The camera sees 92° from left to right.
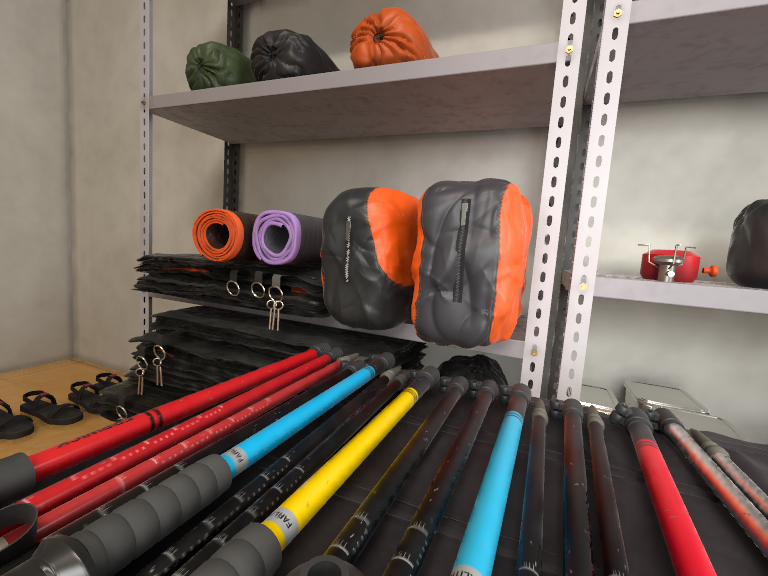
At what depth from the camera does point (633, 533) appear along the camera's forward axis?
0.255 meters

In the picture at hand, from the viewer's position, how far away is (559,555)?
0.760ft

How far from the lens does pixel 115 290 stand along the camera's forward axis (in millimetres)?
1808

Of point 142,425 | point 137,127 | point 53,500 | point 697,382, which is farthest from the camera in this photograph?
point 137,127

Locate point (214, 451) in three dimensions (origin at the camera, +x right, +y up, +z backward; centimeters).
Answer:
(-13.1, -12.6, -28.6)

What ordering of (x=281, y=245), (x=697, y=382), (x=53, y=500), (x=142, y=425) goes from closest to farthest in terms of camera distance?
(x=53, y=500), (x=142, y=425), (x=281, y=245), (x=697, y=382)

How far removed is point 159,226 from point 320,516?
1.757m

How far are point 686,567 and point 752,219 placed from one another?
2.354ft

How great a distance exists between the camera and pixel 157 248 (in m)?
1.671

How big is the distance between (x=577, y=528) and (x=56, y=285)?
7.992 feet

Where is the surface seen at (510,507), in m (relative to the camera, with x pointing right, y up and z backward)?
(0.094, -0.163, -0.274)

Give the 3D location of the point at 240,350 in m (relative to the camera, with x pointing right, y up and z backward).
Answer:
(-0.351, -0.153, -0.902)

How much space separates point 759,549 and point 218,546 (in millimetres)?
334

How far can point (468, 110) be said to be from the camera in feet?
3.081

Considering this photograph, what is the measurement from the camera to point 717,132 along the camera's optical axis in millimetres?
888

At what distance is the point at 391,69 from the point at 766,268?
31.26 inches

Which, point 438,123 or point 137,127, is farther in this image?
point 137,127

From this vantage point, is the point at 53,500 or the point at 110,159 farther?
the point at 110,159

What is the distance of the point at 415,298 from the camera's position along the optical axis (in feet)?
2.134

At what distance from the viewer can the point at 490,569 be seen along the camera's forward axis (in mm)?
192

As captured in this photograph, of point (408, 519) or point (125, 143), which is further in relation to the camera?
point (125, 143)

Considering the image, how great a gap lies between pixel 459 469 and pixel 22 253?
230.5cm

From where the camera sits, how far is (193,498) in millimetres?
225
